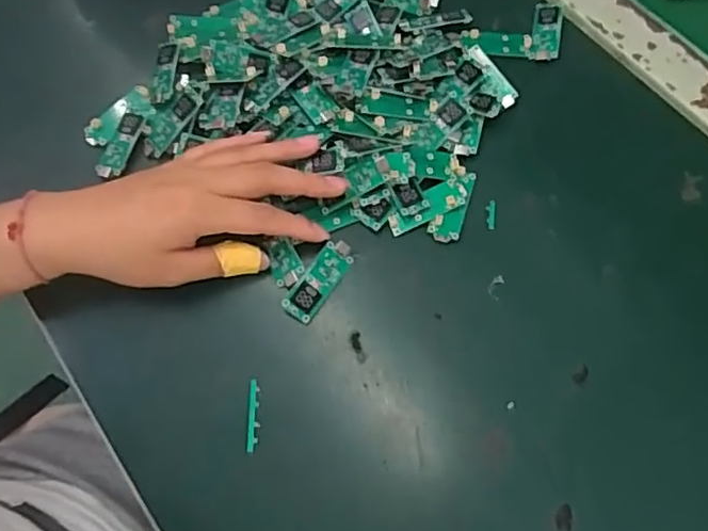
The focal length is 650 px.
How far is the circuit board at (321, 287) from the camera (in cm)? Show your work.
Endpoints: (346, 243), (291, 317)
True size ≈ 5.4 cm
Size in the image = sqrt((346 - 291)^2 + (317 - 243)^2) = 92 px
Distance from the camera = focal length * true size / size in the image = 650 * 5.4 / 92 = 38.2 cm
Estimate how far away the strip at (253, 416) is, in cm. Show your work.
Endpoints: (255, 380), (252, 454)
True size ≈ 4.0 cm
Size in the image = sqrt((255 - 252)^2 + (454 - 380)^2) = 74 px
Distance from the camera = focal length * true size / size in the image = 650 * 4.0 / 74 = 35.1 cm
